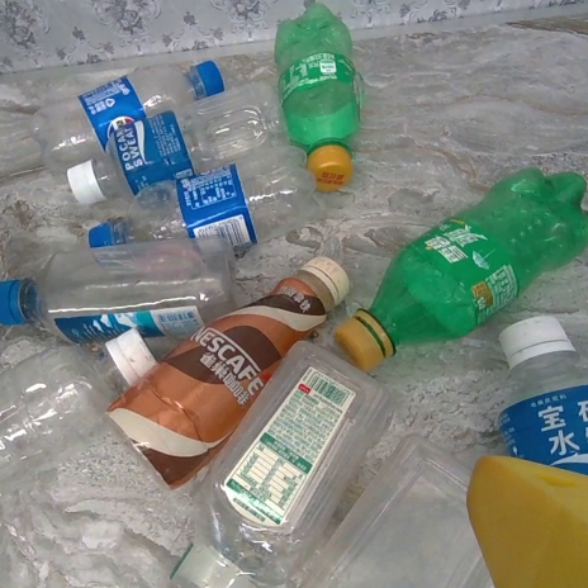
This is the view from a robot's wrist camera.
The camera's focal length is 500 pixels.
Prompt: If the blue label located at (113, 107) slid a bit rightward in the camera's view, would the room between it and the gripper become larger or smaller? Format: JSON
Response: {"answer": "smaller"}

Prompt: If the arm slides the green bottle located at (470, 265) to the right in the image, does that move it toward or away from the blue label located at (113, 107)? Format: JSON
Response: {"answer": "away from"}

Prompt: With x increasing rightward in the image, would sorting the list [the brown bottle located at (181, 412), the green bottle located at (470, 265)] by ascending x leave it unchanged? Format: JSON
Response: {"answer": "yes"}

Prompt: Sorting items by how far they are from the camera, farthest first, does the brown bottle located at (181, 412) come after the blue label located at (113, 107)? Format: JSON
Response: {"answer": "yes"}

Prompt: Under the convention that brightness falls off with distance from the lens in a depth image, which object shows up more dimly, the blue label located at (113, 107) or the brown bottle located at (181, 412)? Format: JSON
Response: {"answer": "the blue label"}

